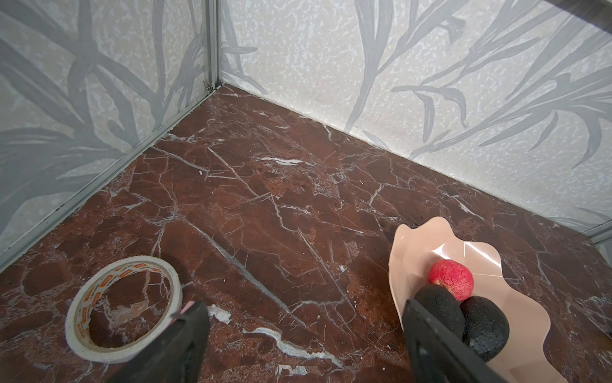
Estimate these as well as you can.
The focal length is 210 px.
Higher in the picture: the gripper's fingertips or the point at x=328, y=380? the gripper's fingertips
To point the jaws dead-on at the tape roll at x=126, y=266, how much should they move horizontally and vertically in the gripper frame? 19.8 cm to the left, then 9.1 cm down
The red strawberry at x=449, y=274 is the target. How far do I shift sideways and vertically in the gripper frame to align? 21.8 cm to the right, then 15.9 cm down
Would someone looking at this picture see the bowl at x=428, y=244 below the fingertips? no
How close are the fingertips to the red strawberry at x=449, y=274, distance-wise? 31.8 cm
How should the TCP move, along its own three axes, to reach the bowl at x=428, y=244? 21.7 cm to the right, then 15.5 cm down, then 22.9 cm forward
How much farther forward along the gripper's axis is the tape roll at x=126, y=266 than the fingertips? 12.0 cm
